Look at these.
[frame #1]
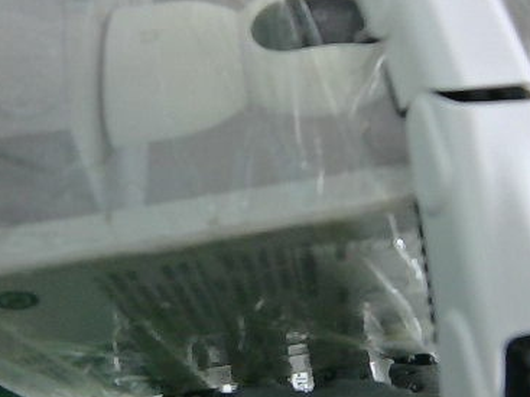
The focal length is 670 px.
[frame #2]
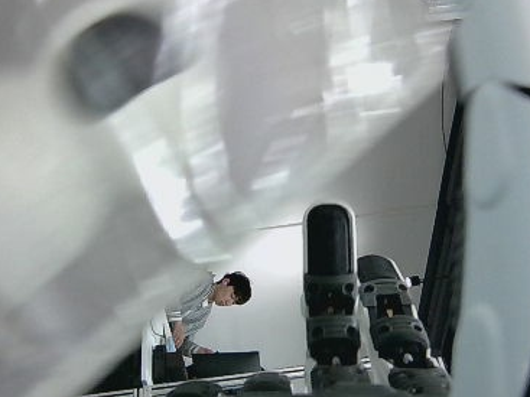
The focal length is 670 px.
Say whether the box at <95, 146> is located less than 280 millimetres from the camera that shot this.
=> yes
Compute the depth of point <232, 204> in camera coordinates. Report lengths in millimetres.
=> ~175 millimetres
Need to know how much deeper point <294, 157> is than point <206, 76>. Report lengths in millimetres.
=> ~27 millimetres
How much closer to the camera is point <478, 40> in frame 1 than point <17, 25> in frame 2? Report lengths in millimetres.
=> 50 millimetres
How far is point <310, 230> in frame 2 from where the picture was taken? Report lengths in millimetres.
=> ~243 millimetres
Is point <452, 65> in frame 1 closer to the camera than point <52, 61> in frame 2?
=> yes
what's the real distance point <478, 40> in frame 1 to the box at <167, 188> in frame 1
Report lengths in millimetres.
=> ~47 millimetres
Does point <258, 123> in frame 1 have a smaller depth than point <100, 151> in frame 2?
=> yes
